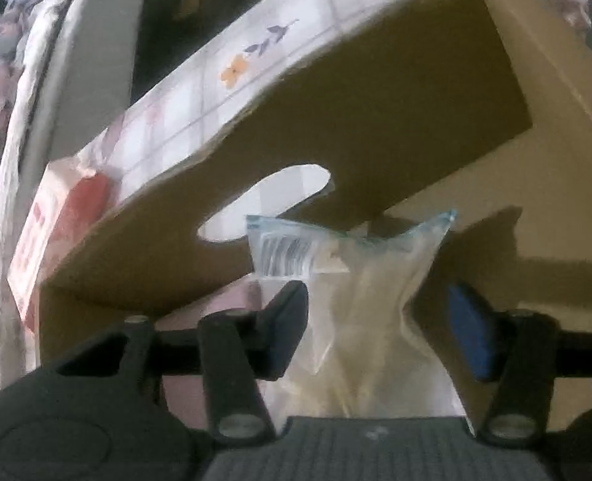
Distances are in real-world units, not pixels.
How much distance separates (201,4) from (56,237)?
99.1cm

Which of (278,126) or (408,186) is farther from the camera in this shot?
(408,186)

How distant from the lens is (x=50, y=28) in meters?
0.83

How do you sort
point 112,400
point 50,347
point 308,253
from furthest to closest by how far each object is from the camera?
point 50,347 → point 308,253 → point 112,400

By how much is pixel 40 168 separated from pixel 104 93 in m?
0.30

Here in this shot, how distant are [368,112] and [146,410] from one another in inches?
5.41

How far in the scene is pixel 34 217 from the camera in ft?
1.51

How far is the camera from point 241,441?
2.40 inches

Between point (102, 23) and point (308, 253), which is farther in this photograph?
point (102, 23)

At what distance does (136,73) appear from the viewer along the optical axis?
1051mm

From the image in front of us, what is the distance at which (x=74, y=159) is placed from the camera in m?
0.50

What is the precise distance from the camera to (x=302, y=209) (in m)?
0.22

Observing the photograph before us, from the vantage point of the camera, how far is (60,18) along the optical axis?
2.835 feet

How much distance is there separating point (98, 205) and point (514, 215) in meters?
0.41

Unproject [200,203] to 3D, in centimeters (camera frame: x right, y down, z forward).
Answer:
(-4.3, -1.6, 20.0)

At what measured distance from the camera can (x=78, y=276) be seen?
9.36 inches

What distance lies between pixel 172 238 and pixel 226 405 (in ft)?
0.54

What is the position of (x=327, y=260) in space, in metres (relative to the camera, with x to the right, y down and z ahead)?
(0.011, 0.007, 0.167)

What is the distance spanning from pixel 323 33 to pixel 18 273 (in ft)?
1.35

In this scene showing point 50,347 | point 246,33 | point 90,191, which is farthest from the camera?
point 90,191

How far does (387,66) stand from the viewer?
14.9cm

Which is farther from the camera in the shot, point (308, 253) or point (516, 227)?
point (516, 227)

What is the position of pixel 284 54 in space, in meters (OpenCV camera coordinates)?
(-0.012, -0.140, 0.331)
